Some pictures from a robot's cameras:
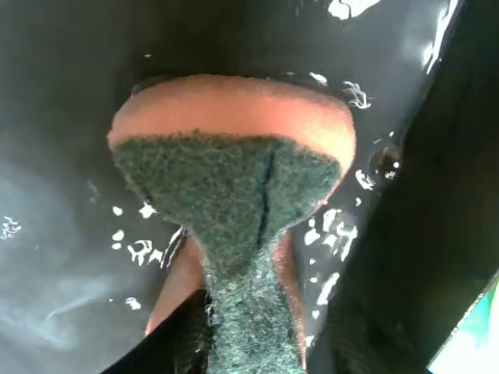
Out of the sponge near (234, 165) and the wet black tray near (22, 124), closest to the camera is the sponge.
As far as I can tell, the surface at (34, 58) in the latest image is 8.1 cm from the camera.
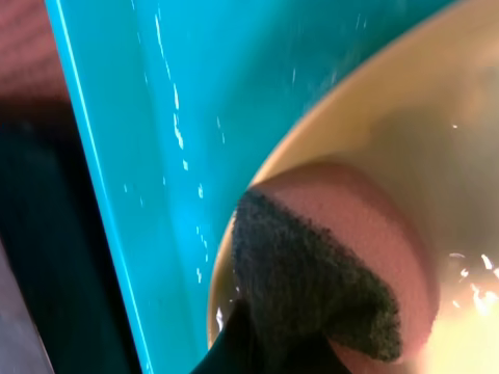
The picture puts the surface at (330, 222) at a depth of 8.0 cm.
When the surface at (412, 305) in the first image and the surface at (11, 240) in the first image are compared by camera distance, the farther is the surface at (11, 240) in the first image.
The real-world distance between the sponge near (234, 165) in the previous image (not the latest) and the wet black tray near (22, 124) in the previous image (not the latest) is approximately 6.1 cm.
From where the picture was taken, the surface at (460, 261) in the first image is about 7.0 cm away.
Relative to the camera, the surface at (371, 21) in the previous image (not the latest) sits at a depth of 7.6 cm.
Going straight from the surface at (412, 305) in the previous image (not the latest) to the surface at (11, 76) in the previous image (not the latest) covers 11.3 cm.
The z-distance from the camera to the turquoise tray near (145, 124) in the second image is 10.0 cm.
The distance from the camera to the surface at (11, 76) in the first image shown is 8.3 cm.
